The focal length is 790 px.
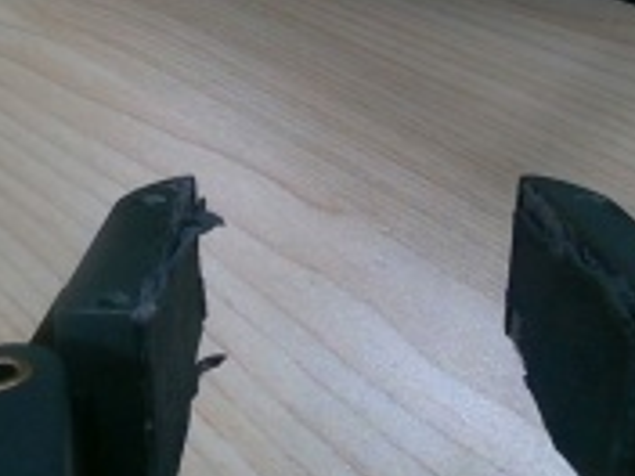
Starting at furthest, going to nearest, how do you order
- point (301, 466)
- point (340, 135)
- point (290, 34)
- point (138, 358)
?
1. point (290, 34)
2. point (340, 135)
3. point (301, 466)
4. point (138, 358)

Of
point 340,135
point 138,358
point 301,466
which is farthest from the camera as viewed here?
point 340,135

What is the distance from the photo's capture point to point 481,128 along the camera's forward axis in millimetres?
199

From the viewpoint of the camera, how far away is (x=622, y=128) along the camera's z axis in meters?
0.19

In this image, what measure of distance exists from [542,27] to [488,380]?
0.330 ft

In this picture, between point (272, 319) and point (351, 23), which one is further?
point (351, 23)

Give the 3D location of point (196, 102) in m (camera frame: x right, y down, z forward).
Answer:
(-0.034, -0.038, 0.219)

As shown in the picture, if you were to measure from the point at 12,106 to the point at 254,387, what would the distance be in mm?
120

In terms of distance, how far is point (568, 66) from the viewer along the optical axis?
0.20 metres

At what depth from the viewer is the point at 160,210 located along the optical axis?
9.1 centimetres

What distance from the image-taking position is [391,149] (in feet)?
0.66

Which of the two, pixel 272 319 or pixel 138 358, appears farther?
pixel 272 319

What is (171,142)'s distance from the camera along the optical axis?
8.43 inches

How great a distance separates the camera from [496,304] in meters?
0.18

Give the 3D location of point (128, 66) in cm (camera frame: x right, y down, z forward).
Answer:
(-5.7, -5.1, 23.1)

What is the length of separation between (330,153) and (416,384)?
6.5 cm

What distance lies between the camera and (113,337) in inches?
2.78

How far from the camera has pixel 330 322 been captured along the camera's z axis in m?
0.18

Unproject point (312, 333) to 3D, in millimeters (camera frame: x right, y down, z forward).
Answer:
(-1, 22, 180)

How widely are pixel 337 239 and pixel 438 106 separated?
46mm

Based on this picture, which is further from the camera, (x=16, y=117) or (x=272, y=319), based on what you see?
(x=16, y=117)

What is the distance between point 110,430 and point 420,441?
103mm
